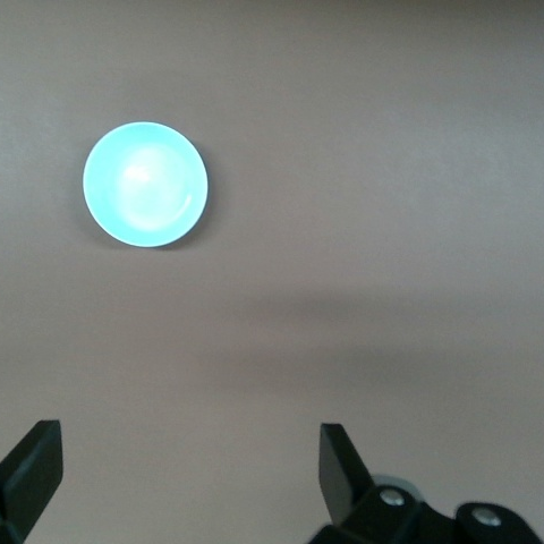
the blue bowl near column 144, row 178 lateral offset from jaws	7.0 cm to the left
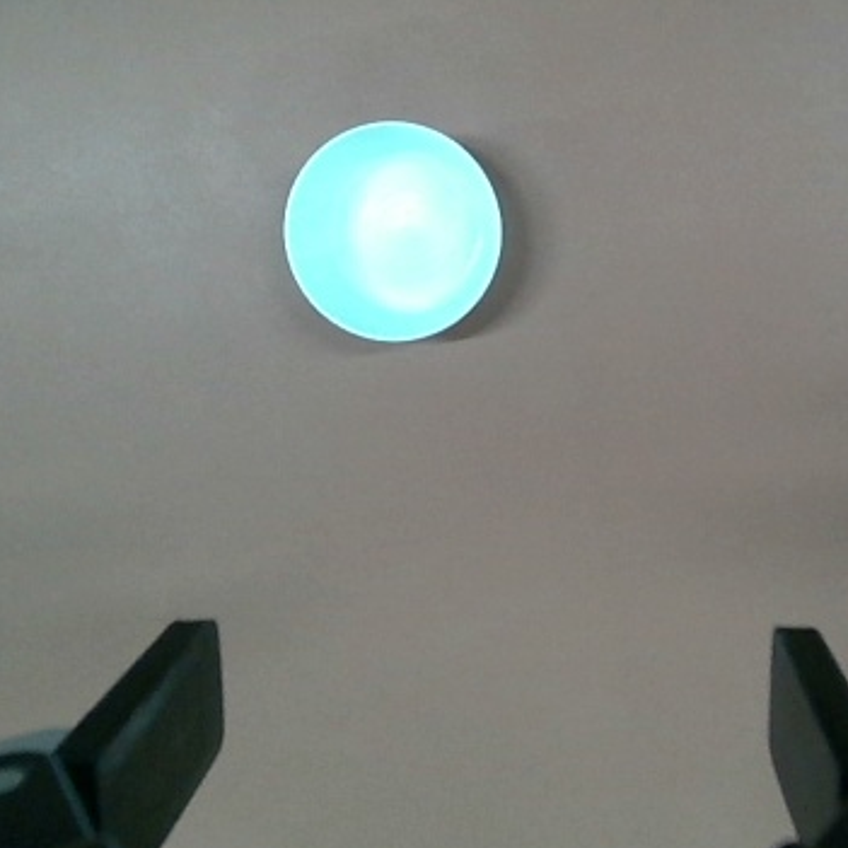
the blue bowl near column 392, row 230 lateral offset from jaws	8.8 cm to the left
